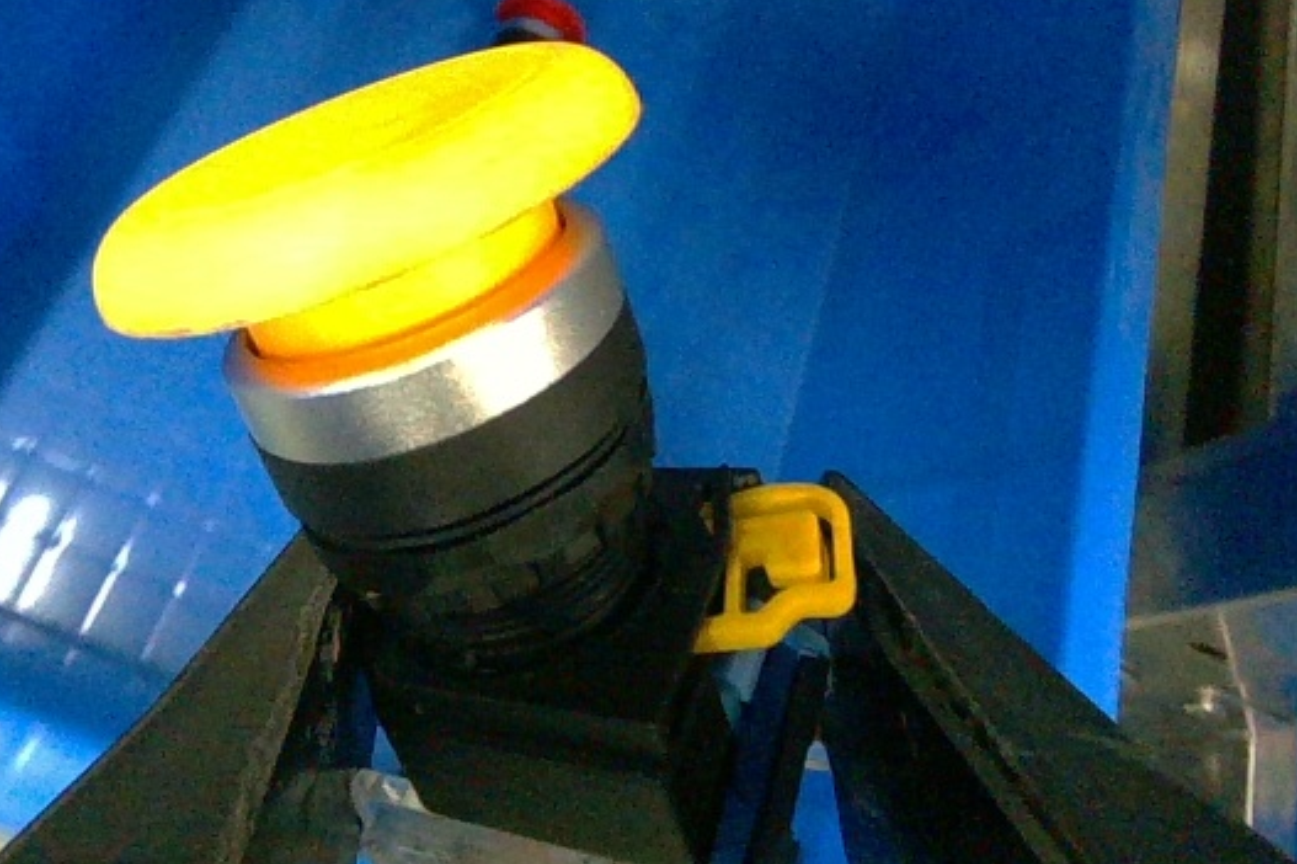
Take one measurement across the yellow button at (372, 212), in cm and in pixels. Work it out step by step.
Real size ~ 4.2 cm
Edge pixels: (104, 316), (639, 110)
Apparent size = sqrt((639 - 104)**2 + (316 - 110)**2) = 573 px
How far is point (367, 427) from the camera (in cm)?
6.7
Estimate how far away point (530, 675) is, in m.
0.072
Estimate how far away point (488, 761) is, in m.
0.074
